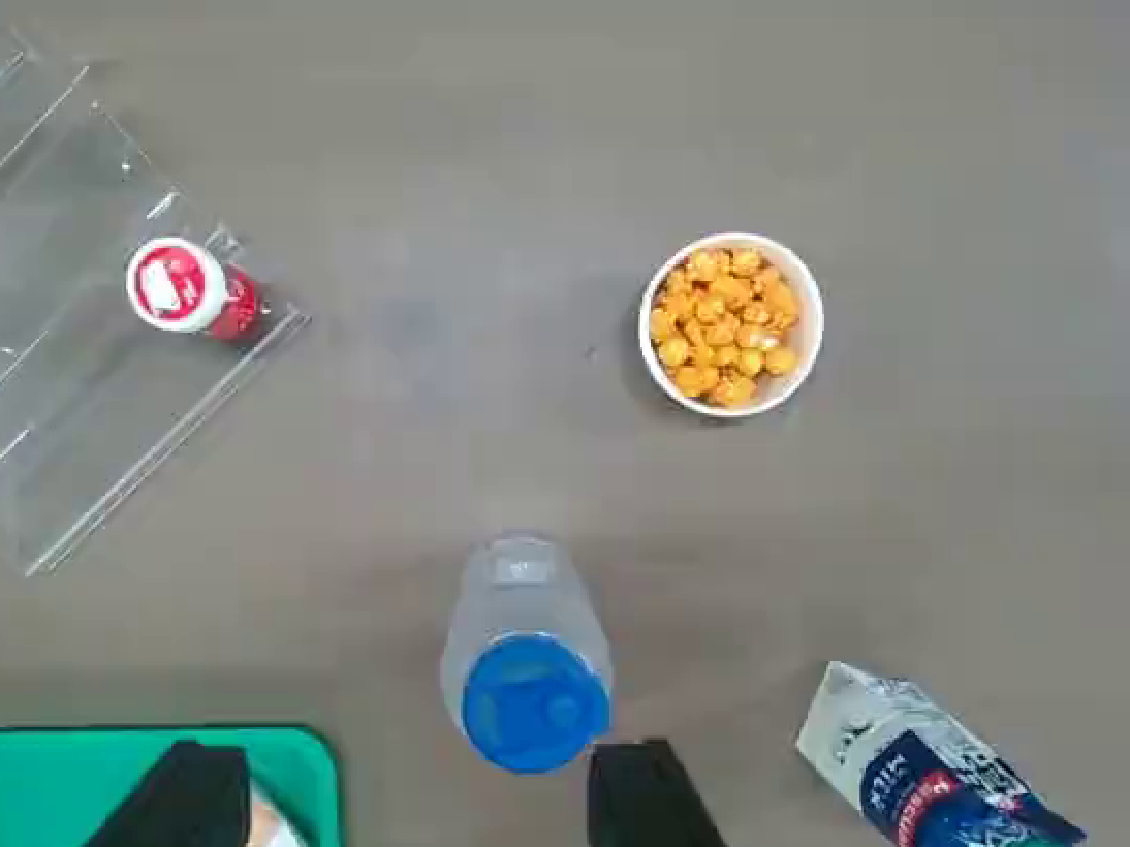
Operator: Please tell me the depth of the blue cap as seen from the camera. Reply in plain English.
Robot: It's roughly 35.8 centimeters from the lens.
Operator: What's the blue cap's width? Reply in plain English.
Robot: Maybe 6.2 centimeters.
